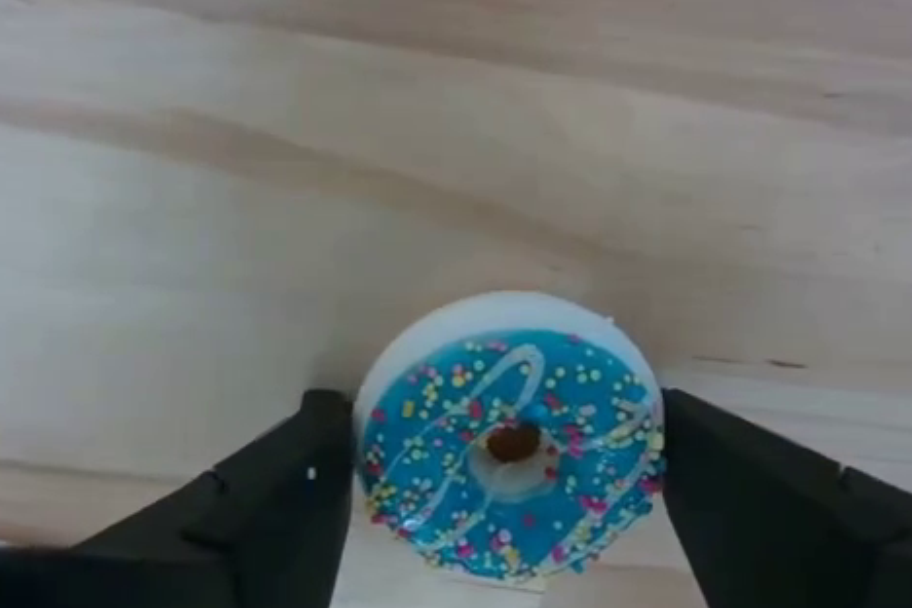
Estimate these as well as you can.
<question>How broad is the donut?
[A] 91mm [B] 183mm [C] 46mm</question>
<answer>[C]</answer>
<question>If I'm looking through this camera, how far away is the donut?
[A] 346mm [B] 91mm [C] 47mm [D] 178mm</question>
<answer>[B]</answer>
